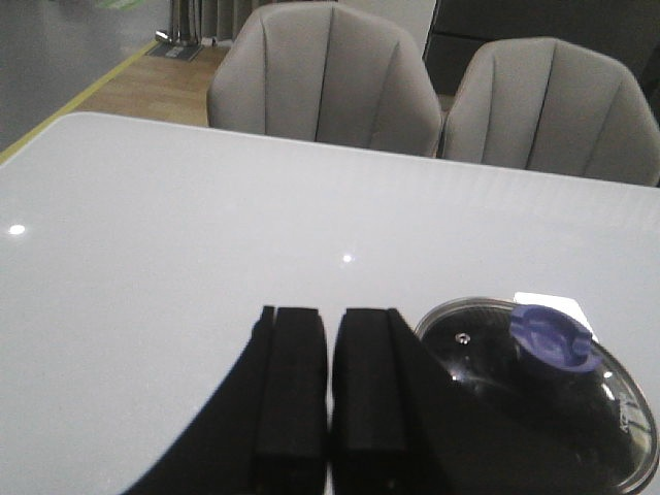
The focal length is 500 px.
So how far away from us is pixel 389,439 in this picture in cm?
Approx. 7.7 cm
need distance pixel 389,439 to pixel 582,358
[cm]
Approx. 30.0 cm
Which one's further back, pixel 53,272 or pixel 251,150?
Pixel 251,150
